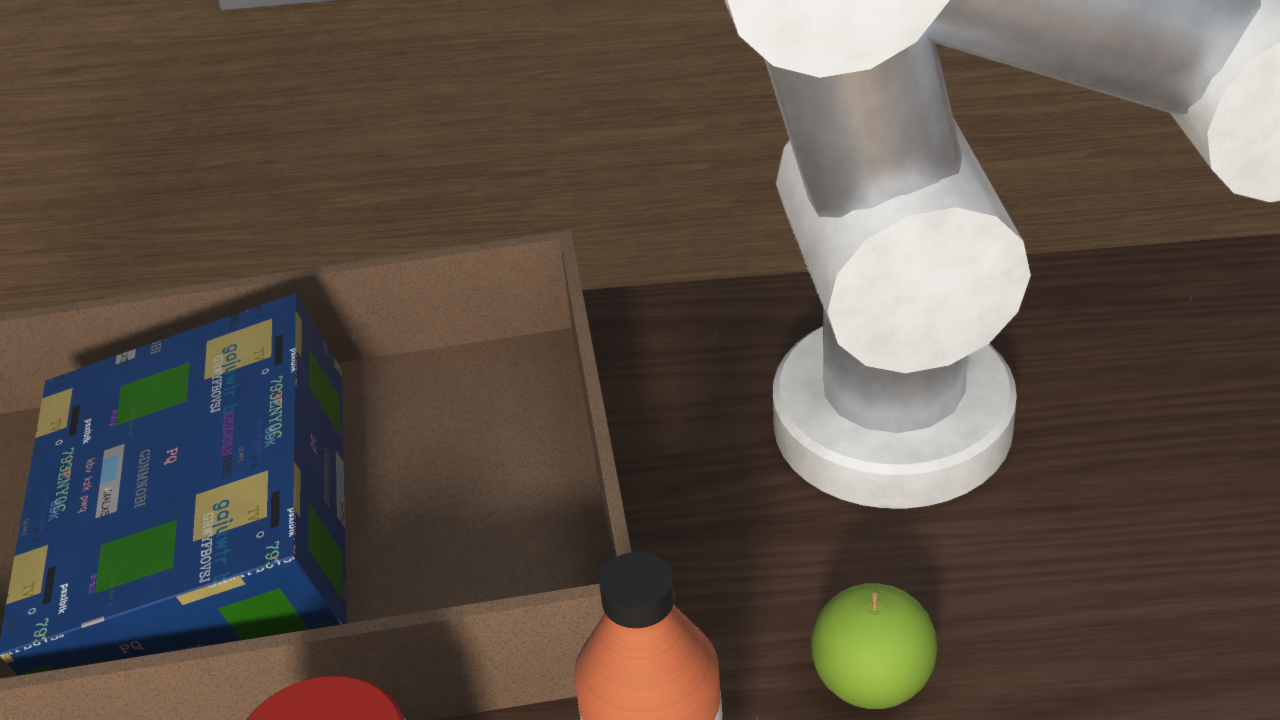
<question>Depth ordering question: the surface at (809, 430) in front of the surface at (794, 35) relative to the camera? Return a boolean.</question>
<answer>false</answer>
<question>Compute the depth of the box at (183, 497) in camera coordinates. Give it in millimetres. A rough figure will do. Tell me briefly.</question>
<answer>Looks like 913 mm.</answer>
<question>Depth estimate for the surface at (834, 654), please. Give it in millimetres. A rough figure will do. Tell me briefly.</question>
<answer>The surface at (834, 654) sits about 858 mm away.</answer>
